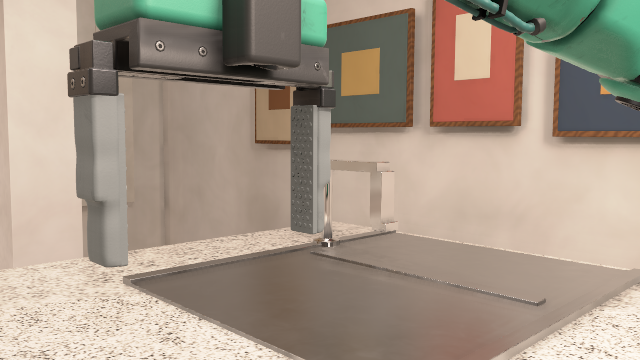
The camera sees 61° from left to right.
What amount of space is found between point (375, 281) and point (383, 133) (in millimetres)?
1211

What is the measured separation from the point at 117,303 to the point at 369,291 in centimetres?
63.6

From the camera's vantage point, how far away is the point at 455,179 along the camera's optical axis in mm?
2349

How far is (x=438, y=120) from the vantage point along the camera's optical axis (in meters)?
2.314

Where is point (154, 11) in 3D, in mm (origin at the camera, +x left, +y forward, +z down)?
(68, 225, -70)

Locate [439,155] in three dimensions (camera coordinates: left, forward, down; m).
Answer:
(-0.527, 2.401, -0.108)

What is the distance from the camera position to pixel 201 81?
286 mm

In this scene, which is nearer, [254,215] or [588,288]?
[588,288]

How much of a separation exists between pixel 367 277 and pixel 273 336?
52.3 cm

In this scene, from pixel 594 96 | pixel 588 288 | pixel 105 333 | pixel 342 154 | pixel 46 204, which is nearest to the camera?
pixel 105 333

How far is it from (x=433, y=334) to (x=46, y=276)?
44.88 inches

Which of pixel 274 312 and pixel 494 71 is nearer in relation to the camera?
pixel 274 312

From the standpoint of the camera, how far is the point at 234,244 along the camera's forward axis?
2.086 metres

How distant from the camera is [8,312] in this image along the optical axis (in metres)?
1.273

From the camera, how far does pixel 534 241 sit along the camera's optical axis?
2.113 metres

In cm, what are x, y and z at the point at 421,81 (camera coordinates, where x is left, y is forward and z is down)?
(-45.6, 244.9, -44.3)

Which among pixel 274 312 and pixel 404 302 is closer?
pixel 274 312

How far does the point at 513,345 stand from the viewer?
1040mm

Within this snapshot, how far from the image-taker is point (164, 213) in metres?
4.196

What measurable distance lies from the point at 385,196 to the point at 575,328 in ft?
2.504

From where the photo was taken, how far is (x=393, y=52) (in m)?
2.465

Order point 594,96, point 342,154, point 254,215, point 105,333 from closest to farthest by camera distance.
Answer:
point 105,333, point 594,96, point 342,154, point 254,215

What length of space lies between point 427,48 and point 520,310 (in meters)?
1.442
